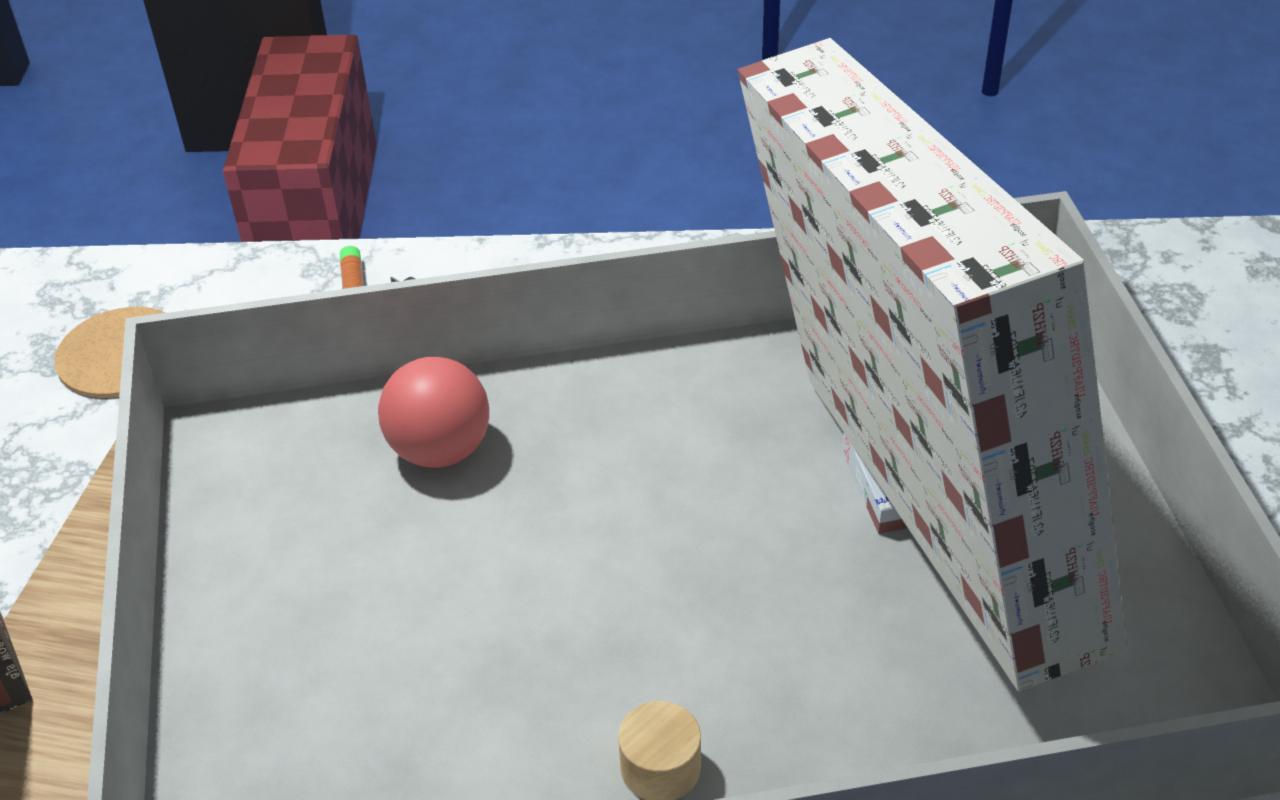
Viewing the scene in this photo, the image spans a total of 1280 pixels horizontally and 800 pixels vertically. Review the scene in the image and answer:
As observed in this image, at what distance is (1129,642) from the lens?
858 mm

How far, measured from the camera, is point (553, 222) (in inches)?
95.78

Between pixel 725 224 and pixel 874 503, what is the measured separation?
5.057 ft

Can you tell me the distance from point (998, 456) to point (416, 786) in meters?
0.346

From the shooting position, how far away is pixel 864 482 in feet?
3.036

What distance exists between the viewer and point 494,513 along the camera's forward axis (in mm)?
936

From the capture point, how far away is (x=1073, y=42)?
275.3cm

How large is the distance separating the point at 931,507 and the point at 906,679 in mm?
113

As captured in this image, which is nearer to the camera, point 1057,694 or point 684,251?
point 1057,694

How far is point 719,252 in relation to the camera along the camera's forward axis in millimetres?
1000

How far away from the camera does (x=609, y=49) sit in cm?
277.7

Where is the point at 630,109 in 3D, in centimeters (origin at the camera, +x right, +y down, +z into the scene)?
(-1.6, -48.7, 264.4)

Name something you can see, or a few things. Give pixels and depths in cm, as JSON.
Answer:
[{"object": "ball", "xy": [433, 412], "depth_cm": 91.8}, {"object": "cylinder", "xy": [660, 751], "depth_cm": 78.3}]

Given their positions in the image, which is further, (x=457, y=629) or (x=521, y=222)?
(x=521, y=222)

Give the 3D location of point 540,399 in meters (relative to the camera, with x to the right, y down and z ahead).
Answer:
(-0.063, 0.000, 1.003)

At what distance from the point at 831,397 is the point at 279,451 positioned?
13.43 inches

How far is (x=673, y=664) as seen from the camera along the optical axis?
85.5 cm

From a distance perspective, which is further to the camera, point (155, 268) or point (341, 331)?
point (155, 268)
